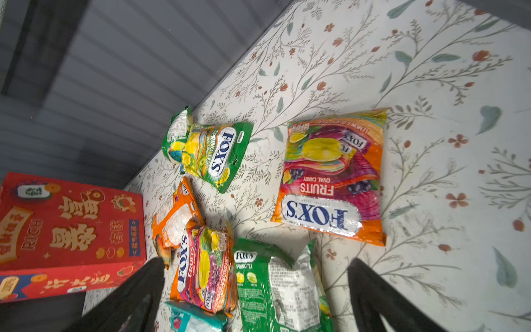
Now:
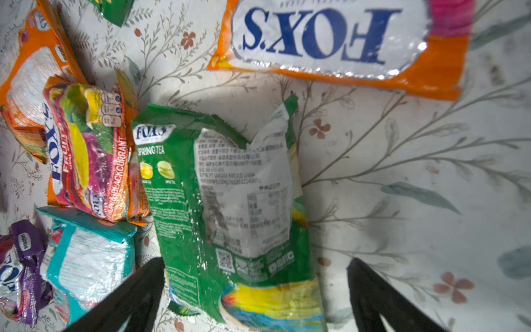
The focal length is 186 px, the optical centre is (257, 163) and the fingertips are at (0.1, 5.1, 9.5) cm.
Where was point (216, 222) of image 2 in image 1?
[279, 309]
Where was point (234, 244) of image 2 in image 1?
[290, 322]
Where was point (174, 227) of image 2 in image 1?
[255, 314]
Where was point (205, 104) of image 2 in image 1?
[268, 236]
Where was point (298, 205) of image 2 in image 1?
[322, 301]
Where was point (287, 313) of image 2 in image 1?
out of view
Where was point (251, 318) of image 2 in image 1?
out of view
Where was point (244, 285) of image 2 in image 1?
out of view
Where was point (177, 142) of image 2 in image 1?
[259, 263]
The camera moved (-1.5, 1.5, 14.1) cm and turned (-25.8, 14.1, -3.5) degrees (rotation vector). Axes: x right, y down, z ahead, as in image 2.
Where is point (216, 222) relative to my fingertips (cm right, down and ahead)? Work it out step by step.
Same point in image 1: (279, 309)
Lens distortion: small, but non-square pixels can throw off triangulation
Depth by eye ≈ 10.2 cm
Right of the camera ≈ -2.3 cm
Down from the camera ≈ 3.0 cm
From the fingertips = (right, down, depth) - fingertips = (-2.3, 3.0, 10.2) - (0.1, 5.1, 9.5) = (-2.4, -2.1, 0.7) cm
Would the fingertips close on that exact spot? maybe
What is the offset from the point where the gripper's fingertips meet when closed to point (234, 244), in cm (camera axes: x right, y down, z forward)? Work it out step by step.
Same point in image 1: (290, 322)
Lens distortion: small, but non-square pixels can throw off triangulation
Depth by eye ≈ 9.7 cm
Right of the camera ≈ -1.2 cm
Down from the camera ≈ 4.0 cm
From the fingertips = (right, down, depth) - fingertips = (-1.2, 4.0, 9.7) - (0.1, 5.1, 9.5) = (-1.3, -1.1, 0.2) cm
Would the fingertips close on that exact spot? maybe
